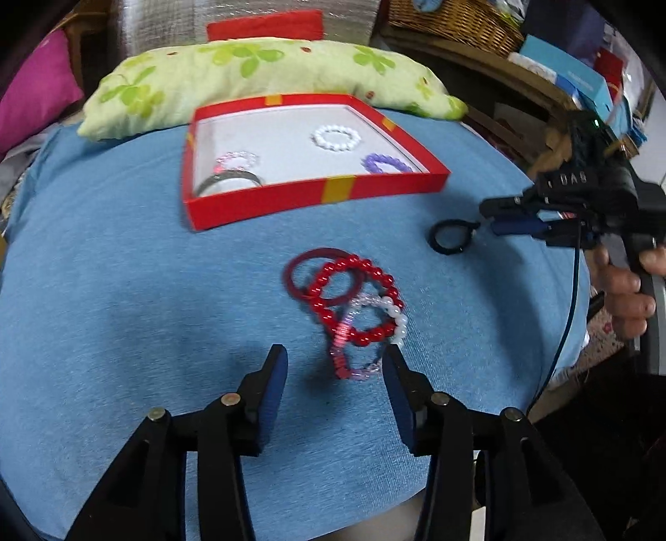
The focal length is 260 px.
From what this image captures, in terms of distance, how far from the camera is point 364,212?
22.1 centimetres

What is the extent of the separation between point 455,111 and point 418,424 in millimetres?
691

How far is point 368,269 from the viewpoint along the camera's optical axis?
0.569ft

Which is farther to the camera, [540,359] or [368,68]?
[368,68]

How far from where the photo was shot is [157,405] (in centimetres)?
11.5

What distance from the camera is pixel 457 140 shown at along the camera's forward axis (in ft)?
1.342

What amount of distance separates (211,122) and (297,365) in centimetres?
37.0

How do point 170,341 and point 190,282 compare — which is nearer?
point 170,341

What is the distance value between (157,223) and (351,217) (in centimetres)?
17.4

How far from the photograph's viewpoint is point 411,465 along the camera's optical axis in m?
0.125

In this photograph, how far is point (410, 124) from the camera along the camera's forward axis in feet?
1.313

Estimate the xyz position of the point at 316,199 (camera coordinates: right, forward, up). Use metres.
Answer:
(-0.013, 0.209, 0.073)

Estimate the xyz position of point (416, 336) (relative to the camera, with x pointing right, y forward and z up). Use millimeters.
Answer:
(57, 165, -34)

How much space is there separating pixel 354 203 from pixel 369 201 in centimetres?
1.6

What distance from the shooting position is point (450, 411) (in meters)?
0.069

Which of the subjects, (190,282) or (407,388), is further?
(190,282)

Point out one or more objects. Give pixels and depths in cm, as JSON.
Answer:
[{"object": "blue cloth", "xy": [125, 312], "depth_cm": 13.8}]

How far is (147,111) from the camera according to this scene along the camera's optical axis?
0.245 meters
